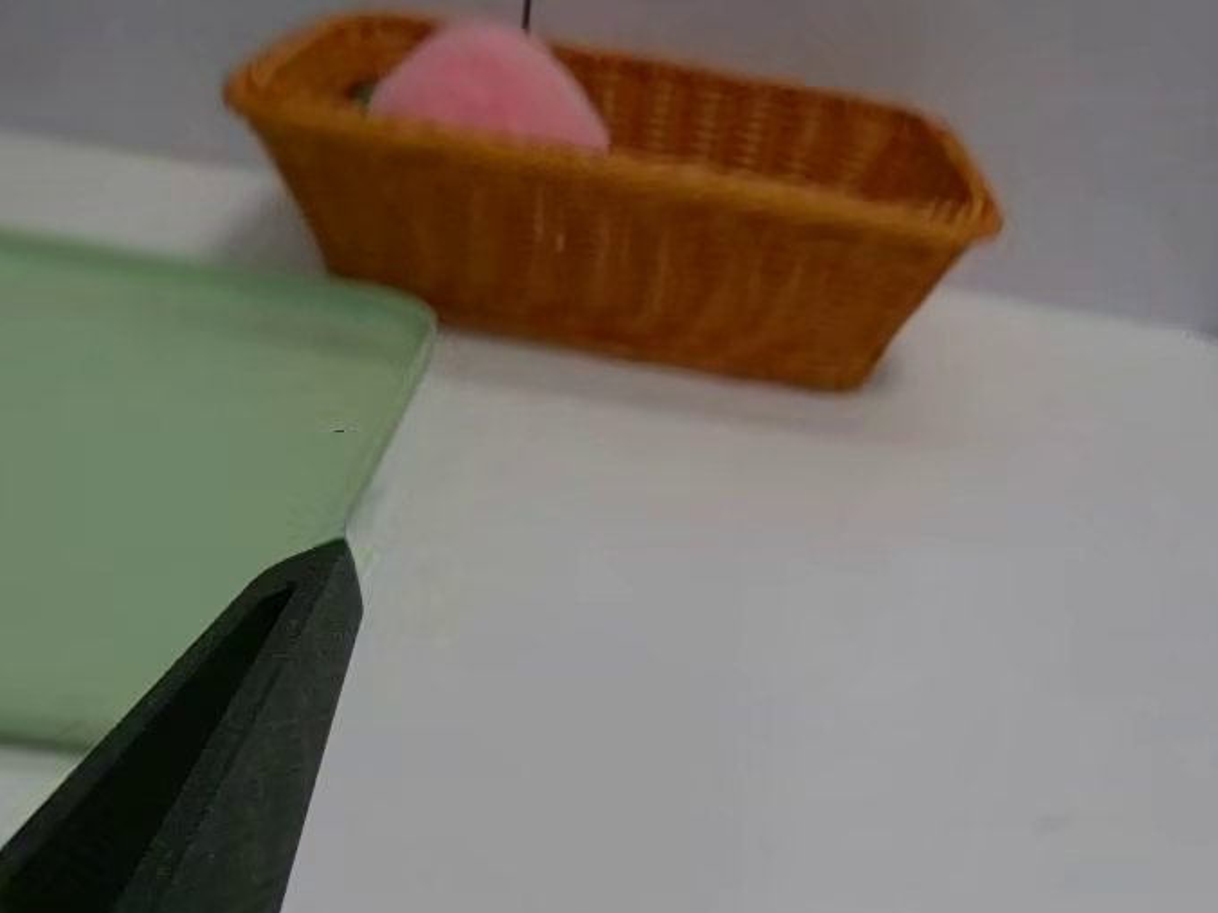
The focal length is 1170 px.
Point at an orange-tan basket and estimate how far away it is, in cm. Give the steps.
Position in the image: (727, 247)
Edge pixels: (262, 140), (952, 264)
Span in the image = √((952 - 262)² + (264 - 140)²) = 701 px
Real span ≈ 25.3 cm
Depth = focal length × real span / span in the image = 1170 × 25.3 / 701 = 42.2 cm
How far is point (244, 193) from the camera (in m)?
0.56
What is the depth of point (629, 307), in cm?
46.2
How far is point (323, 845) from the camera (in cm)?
25.2
